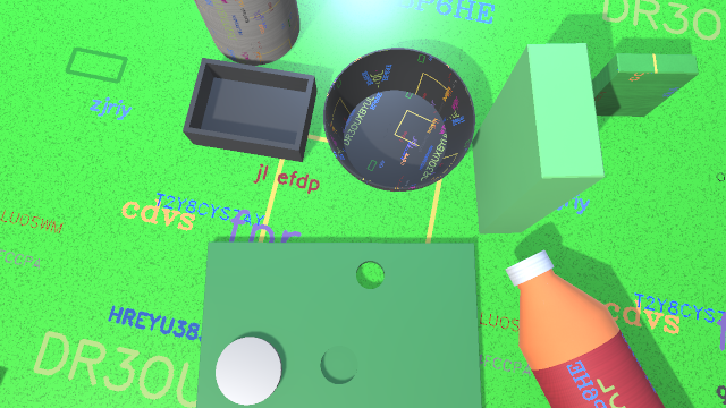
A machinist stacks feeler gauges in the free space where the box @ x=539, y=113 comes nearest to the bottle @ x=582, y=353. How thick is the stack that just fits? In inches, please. 0.8 inches
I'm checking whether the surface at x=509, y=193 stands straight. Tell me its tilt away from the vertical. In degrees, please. 0 deg
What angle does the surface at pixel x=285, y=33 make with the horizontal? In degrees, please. 90 deg
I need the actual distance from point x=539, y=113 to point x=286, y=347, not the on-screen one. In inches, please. 9.2 inches
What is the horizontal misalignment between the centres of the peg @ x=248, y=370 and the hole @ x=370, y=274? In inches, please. 4.2 inches
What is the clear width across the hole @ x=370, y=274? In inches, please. 0.8 inches
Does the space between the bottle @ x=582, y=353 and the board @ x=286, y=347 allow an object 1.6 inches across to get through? no
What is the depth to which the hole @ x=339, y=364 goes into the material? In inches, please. 0.2 inches
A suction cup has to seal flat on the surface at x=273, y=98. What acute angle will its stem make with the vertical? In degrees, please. 0 deg
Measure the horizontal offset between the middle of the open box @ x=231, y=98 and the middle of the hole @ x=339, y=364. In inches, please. 8.0 inches
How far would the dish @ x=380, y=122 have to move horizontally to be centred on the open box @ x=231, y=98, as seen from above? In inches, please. 4.4 inches
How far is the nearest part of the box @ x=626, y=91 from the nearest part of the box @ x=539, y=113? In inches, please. 2.3 inches
